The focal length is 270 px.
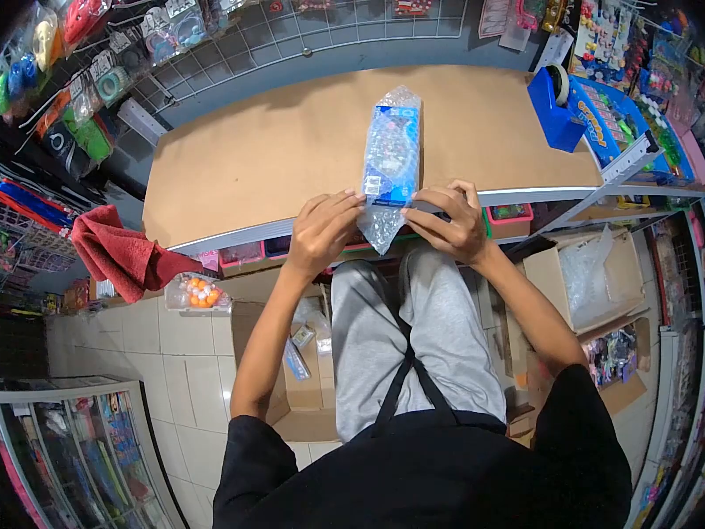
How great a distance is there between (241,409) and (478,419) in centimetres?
39.6

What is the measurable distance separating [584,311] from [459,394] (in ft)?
1.561

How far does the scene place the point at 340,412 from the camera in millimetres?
469

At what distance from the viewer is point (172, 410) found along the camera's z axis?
1050 millimetres

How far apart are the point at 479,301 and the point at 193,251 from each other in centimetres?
100.5

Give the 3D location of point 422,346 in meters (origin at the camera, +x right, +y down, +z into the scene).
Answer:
(0.141, 0.166, 0.519)

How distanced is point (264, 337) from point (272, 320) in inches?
1.09

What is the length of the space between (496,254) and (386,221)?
0.552ft

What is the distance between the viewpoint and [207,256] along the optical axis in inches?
41.17

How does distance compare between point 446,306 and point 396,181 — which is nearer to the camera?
point 396,181

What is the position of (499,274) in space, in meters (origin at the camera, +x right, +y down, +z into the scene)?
(0.210, 0.013, 0.349)

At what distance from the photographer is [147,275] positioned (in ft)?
1.250

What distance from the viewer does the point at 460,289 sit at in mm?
512

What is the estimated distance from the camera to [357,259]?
66.8 centimetres

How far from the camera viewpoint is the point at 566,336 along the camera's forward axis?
278mm

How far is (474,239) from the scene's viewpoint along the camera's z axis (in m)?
0.327

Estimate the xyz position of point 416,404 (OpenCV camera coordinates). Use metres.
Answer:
(0.118, 0.258, 0.444)

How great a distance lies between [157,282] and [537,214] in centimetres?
88.0

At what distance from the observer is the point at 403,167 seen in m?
0.347
